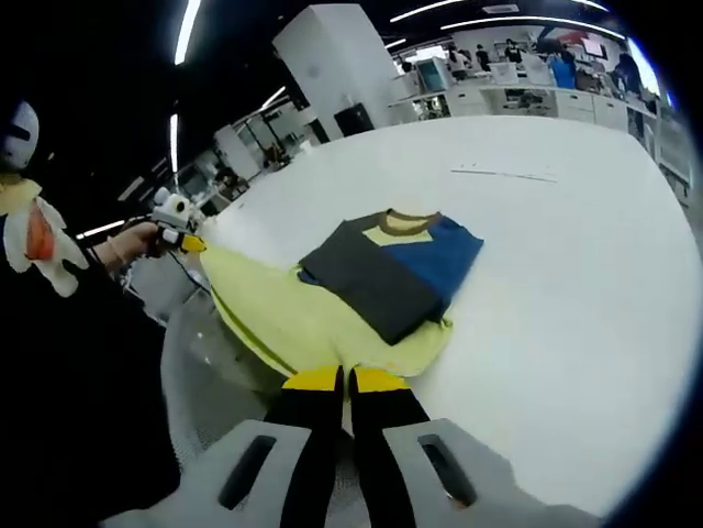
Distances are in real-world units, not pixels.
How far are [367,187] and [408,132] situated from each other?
535 millimetres

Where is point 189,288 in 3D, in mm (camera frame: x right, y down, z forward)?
(-1285, 194, 1589)

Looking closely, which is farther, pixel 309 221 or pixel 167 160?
pixel 167 160

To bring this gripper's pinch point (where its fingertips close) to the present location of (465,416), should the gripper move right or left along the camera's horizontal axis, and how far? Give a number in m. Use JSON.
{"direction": "right", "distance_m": 0.108}

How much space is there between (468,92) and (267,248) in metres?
2.301

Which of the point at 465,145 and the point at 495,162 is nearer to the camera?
the point at 495,162

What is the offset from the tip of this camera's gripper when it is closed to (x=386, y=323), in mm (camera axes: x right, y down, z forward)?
(38, 19, 156)

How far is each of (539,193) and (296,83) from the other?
3739mm

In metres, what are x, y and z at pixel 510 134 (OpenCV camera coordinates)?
(0.542, -0.432, 0.539)

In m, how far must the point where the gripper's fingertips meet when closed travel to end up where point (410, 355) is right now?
0.142

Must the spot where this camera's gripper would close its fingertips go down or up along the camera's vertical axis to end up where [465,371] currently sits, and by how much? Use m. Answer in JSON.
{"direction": "down", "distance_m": 0.061}

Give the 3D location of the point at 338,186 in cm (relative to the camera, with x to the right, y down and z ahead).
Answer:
(-2.7, -26.8, 76.6)

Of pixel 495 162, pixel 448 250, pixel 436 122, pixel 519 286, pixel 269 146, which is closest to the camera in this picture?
pixel 519 286

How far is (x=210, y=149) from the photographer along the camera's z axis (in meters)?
4.572

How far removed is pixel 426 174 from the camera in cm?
55.9

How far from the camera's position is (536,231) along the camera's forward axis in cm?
28.0

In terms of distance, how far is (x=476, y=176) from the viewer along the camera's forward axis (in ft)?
1.501

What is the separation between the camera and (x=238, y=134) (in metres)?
4.866

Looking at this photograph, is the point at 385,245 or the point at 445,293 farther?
the point at 385,245

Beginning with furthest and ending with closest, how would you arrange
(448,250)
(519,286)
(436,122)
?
(436,122)
(448,250)
(519,286)

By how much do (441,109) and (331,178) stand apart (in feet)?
9.668

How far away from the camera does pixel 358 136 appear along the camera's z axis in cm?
128.0

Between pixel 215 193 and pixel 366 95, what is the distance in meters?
4.185

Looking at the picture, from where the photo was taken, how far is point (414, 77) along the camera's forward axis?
191.7 centimetres

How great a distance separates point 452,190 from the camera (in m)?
0.459

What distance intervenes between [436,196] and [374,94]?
278.8cm

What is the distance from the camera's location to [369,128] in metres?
2.549
